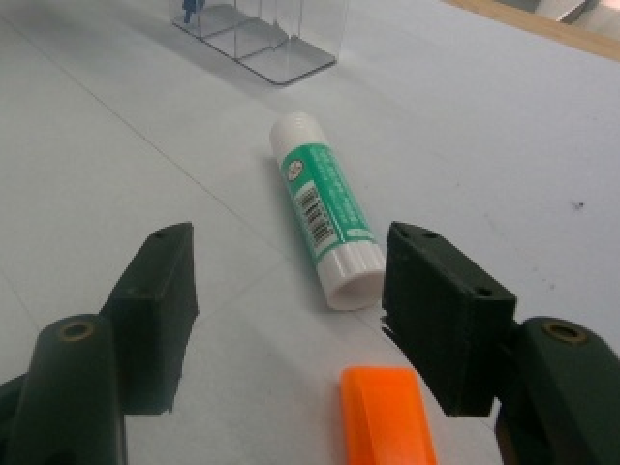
straight-line distance the glue stick near [343, 248] to the orange marker near [382, 411] (mm)	55
greater camera distance (the glue stick, the orange marker)	glue stick
estimated width of the glue stick (mm)	24
